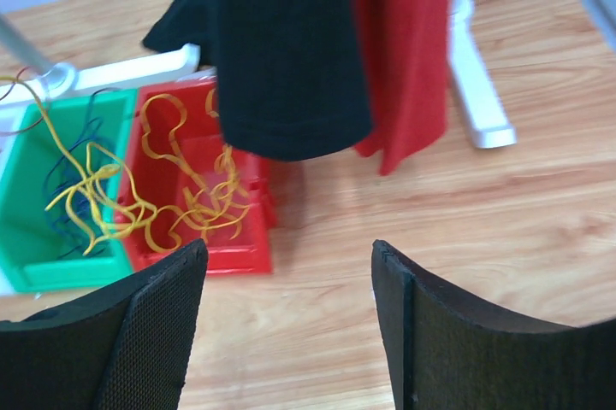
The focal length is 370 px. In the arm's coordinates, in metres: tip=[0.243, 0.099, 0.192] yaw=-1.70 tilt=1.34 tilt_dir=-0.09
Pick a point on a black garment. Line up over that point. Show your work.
Black garment: at (284, 44)
Where the gripper would land: (334, 323)
Error right in the image ≈ 0.004 m
Error up in the image ≈ 0.074 m
Image right, in the arm's axes = (cos(yaw), sin(yaw)) = (cos(-1.70), sin(-1.70)) = (-0.129, -0.992)
Image up, in the arm's axes = (-sin(yaw), cos(yaw)) = (0.992, -0.129)
Move = error right × image right + error up × image up = 0.004 × (-0.129, -0.992) + 0.074 × (0.992, -0.129) = (0.073, -0.014) m
Target = tip + move = (0.243, 0.099) + (0.073, -0.014) = (0.316, 0.085) m
Length of the move = √(0.073² + (-0.014)²) = 0.074 m
Lined up before moving (within 0.02 m)? 0.074 ≥ 0.02, so no
